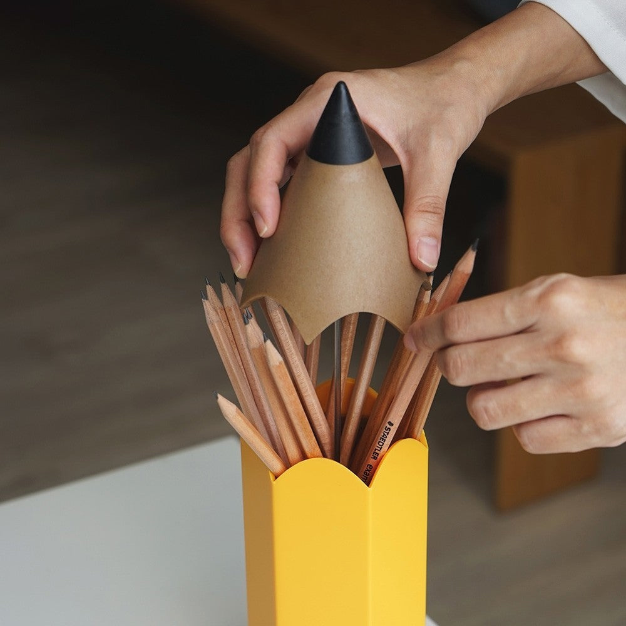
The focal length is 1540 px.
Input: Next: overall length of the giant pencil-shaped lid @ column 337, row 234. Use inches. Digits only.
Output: 4.4
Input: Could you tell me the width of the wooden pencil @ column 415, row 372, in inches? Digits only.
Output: 0.3
